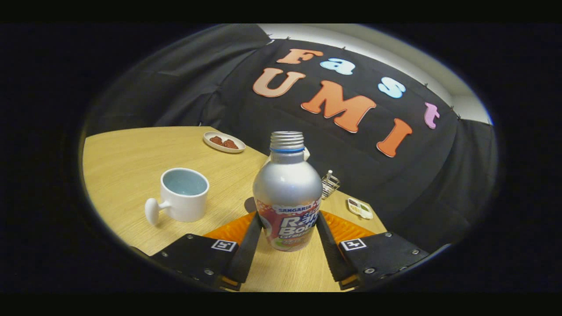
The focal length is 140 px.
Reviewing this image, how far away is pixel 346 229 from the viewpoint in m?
0.099

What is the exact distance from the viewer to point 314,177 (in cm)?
11.5

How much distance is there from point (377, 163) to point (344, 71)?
0.721 m

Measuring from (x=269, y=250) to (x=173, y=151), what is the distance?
435mm

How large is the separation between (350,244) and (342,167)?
0.783m

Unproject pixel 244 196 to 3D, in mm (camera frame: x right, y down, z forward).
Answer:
(-113, 116, 371)

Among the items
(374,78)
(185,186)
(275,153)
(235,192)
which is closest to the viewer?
(275,153)

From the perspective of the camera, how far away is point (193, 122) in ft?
2.650

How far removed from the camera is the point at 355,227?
9.9 cm

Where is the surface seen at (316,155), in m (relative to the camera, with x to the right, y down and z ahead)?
(0.186, -0.037, 0.819)

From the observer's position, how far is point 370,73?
63.7 centimetres

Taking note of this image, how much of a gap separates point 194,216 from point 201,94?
0.913 m

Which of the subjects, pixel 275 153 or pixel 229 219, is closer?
pixel 275 153

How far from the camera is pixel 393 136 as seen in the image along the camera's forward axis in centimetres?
67.9

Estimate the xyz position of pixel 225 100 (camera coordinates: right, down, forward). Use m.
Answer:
(-0.423, -0.490, 0.860)

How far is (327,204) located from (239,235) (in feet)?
1.796

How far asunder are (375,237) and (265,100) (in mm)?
945

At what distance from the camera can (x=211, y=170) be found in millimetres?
399

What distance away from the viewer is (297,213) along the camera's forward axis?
0.110 meters

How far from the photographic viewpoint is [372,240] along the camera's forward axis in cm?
6.7

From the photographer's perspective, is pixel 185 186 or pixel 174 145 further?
pixel 174 145

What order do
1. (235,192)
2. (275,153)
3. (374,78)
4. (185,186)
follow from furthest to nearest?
(374,78)
(235,192)
(185,186)
(275,153)

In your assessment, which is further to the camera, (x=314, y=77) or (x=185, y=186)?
(x=314, y=77)
